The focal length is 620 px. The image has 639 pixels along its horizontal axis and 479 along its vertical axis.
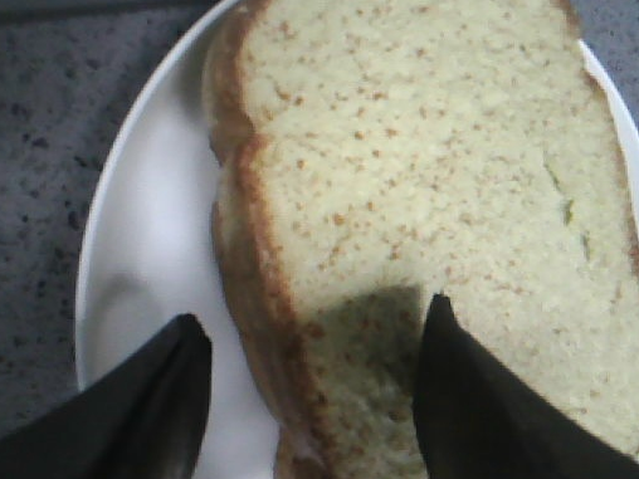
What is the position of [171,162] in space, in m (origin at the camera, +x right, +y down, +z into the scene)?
(-0.033, -0.017, 0.138)

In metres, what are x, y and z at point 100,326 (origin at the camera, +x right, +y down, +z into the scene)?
(-0.044, 0.017, 0.124)

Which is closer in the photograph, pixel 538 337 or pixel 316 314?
pixel 316 314

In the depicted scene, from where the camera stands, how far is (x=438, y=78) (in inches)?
5.43

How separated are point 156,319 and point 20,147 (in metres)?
0.047

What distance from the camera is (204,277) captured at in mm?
146

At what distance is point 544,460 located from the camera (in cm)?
7.6

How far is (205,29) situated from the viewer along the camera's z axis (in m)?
0.129

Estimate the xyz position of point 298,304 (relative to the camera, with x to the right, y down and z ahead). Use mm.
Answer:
(-4, 13, 122)

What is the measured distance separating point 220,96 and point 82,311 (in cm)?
4.9

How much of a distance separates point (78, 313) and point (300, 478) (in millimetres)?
60

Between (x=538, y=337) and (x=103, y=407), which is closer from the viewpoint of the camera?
(x=103, y=407)

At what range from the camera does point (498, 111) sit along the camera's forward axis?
0.145 metres

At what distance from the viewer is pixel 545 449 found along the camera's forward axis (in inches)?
3.05

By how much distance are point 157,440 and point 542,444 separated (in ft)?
0.177

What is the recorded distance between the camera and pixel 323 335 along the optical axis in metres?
0.124

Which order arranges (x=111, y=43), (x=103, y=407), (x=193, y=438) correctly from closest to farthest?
1. (x=103, y=407)
2. (x=193, y=438)
3. (x=111, y=43)

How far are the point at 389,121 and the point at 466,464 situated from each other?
70mm

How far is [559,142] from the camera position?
15.3 cm

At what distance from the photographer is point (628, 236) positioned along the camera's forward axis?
163 mm

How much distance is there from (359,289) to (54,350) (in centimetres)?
6.7

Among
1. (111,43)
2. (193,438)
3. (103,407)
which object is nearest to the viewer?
(103,407)

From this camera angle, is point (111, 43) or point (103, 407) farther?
point (111, 43)
